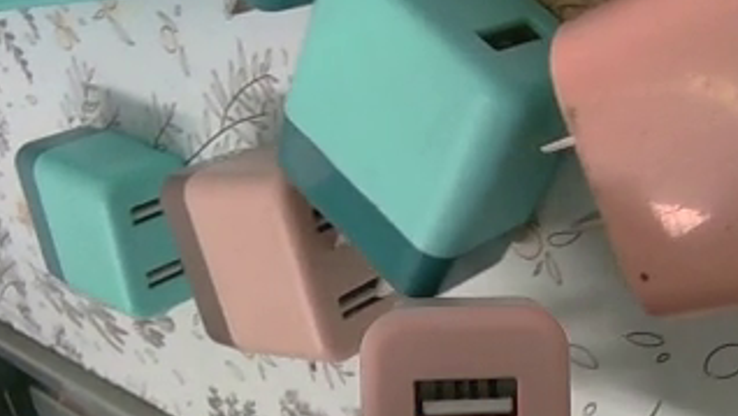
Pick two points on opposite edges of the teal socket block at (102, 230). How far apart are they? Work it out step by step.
Real span ≈ 4.6 cm
Edge pixels: (97, 130), (107, 302)
Apparent span = √((107 - 97)² + (302 - 130)²) = 172 px
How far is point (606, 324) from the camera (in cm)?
16.0
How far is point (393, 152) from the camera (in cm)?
13.8
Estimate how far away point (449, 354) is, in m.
0.113
